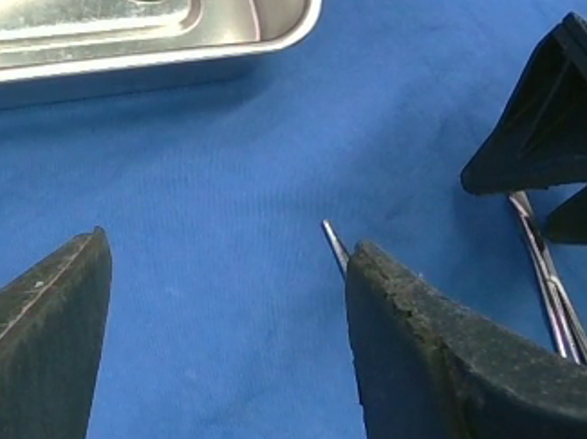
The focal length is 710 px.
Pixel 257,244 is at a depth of 0.286 m.
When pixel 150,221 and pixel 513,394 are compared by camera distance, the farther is pixel 150,221.
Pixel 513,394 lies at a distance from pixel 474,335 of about 0.024 m.
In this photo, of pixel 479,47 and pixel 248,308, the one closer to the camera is pixel 248,308.
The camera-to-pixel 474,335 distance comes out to 0.098 m.
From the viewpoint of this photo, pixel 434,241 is 0.322 m away.
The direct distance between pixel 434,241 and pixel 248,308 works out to 0.094 m.
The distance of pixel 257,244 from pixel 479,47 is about 0.161 m.
